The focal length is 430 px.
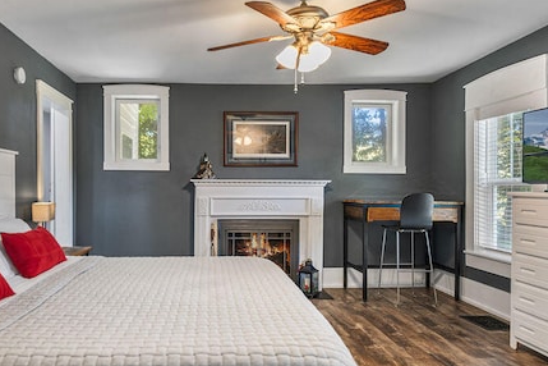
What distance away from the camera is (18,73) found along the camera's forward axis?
11.1ft

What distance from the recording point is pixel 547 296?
9.91 feet

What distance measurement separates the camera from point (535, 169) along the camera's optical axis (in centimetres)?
345

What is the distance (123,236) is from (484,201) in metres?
3.91

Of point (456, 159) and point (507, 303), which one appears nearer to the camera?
point (507, 303)

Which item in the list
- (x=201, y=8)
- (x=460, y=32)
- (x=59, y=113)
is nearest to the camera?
(x=201, y=8)

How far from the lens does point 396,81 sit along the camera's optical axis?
5.38 metres

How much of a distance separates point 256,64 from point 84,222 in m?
2.66

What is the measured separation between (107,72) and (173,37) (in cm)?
133

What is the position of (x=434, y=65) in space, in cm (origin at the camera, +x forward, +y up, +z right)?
(479, 118, 162)

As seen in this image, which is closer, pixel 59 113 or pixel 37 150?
pixel 37 150

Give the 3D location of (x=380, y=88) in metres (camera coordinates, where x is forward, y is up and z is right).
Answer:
(5.46, 1.10, 1.23)

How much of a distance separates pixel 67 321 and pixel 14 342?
246 mm

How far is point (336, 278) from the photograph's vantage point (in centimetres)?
530

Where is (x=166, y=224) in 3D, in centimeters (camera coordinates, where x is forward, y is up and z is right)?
(503, -50, -129)

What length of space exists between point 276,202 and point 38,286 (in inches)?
127

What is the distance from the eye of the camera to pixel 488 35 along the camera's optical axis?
389cm

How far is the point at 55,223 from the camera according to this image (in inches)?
173

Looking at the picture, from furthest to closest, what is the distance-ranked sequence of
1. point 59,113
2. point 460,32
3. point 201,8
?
point 59,113 > point 460,32 > point 201,8

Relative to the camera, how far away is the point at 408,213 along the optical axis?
14.7ft

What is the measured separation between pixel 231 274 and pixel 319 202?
107 inches

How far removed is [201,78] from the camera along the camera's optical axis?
4931 mm
